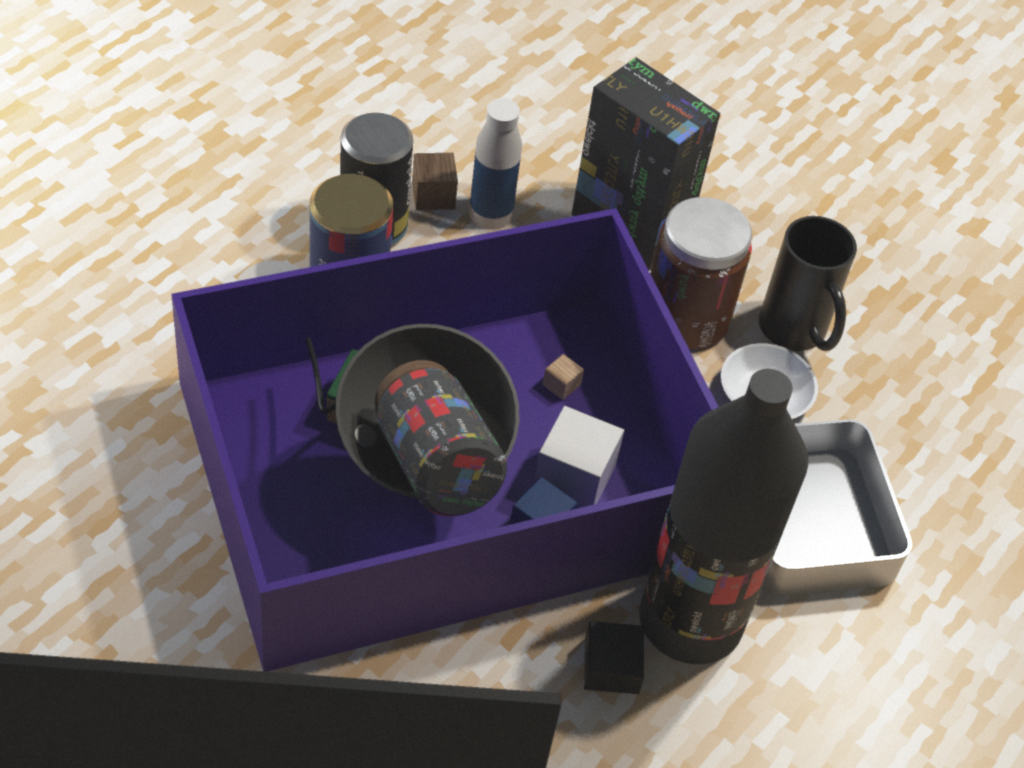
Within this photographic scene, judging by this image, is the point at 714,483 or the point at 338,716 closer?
the point at 338,716

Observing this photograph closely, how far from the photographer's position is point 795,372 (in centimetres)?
158.5

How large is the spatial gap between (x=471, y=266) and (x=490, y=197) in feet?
0.45

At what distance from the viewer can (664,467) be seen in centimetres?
151.4

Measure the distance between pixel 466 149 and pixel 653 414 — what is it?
373 mm

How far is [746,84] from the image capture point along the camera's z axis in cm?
184.1

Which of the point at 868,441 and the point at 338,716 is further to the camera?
the point at 868,441

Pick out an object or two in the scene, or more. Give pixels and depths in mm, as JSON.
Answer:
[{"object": "tray", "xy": [840, 517], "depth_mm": 1499}, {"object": "can", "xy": [349, 219], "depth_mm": 1516}]

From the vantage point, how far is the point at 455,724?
2.987 ft

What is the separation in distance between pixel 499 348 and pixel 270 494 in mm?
260

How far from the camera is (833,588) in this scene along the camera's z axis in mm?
1451

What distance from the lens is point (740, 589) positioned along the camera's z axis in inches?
51.67

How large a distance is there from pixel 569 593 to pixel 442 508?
0.16 metres

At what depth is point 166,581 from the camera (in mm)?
1401

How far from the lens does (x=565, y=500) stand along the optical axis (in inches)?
56.52

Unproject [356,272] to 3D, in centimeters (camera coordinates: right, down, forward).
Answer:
(-13.3, -9.6, 148.0)

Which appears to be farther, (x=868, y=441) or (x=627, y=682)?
(x=868, y=441)

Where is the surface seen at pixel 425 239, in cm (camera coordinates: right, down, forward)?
(-8.3, -13.9, 166.0)
